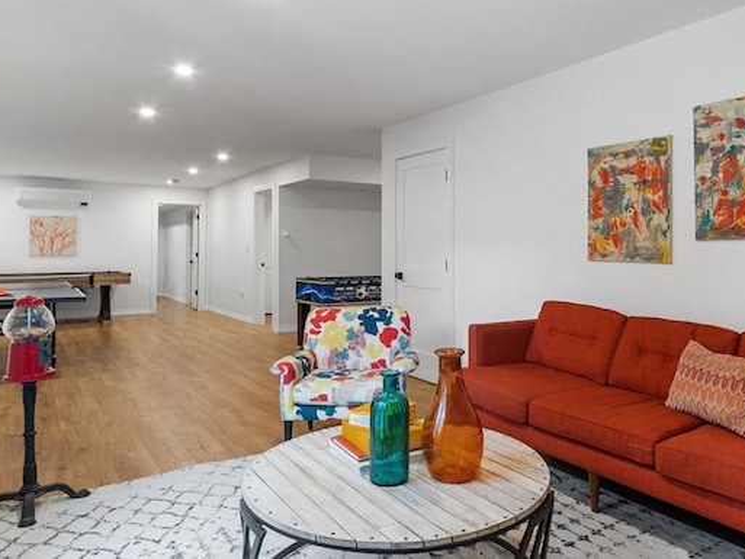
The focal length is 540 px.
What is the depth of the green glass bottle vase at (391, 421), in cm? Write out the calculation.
Opposite edges: (390, 369), (390, 486)
Real size ≈ 35.6 cm
Size in pixels = 486 − 369 = 117 px
Depth = focal length × real size ÷ size in pixels = 540 × 35.6 ÷ 117 = 164.3 cm
